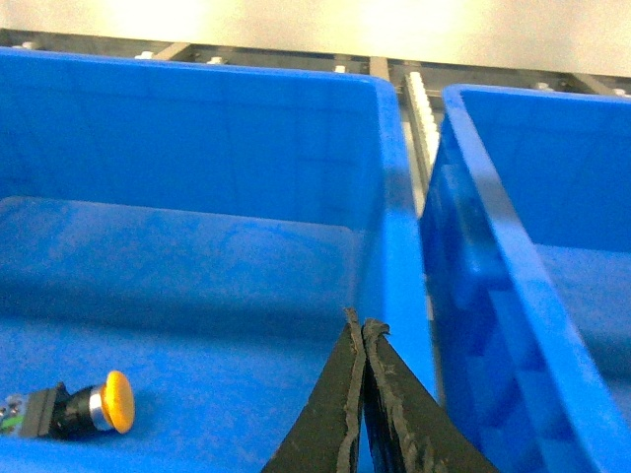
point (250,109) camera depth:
34 cm
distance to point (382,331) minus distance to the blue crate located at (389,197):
-9 cm
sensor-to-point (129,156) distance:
39 cm
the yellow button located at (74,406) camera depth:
24 cm
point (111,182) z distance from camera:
41 cm
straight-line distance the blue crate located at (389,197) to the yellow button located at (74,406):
22 cm
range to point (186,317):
34 cm
